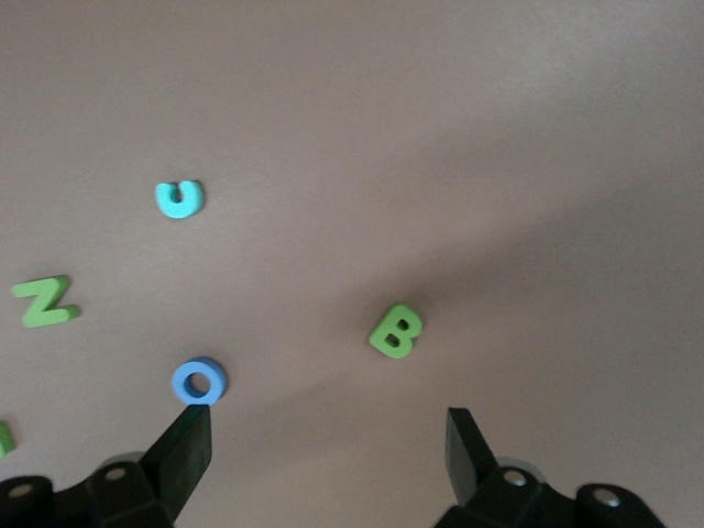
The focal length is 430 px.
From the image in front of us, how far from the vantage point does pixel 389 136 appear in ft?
0.805

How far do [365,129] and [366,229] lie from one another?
58mm

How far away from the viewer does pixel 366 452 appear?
0.939 feet

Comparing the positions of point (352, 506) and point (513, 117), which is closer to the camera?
point (513, 117)

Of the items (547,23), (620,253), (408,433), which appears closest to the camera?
(547,23)

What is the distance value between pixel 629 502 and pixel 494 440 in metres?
0.196

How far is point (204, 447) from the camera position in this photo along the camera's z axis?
5.76 inches

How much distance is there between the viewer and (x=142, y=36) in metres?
0.242

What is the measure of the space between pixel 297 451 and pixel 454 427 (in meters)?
0.183

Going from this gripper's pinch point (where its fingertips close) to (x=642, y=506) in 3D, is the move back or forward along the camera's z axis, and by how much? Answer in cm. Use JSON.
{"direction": "back", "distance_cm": 6.8}

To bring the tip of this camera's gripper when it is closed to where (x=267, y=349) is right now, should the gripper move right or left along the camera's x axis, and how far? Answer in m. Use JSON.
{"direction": "left", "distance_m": 0.046}

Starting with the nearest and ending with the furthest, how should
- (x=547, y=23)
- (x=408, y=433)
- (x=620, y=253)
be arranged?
(x=547, y=23) < (x=620, y=253) < (x=408, y=433)

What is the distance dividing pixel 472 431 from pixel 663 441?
22.6 cm

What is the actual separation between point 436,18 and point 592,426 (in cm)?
26.7

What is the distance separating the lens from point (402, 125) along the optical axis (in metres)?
0.244

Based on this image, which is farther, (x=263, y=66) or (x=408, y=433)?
(x=408, y=433)

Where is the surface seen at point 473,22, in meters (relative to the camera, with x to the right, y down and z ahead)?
(0.065, -0.135, 0.231)

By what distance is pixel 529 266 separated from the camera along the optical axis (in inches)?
10.08

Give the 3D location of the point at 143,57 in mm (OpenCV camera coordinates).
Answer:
(-122, -122, 244)

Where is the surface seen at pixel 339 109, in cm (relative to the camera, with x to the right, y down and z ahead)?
(-0.9, -9.1, 24.4)

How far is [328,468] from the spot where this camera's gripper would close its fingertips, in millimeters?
146

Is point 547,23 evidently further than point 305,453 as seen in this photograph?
No

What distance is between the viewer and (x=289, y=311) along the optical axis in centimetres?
26.9

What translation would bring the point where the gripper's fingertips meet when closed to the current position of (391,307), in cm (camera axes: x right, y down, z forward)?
(3.2, -3.8, 10.1)

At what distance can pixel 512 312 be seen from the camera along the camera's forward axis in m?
0.262

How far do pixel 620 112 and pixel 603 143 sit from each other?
0.018 metres

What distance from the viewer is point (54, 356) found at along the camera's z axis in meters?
0.285
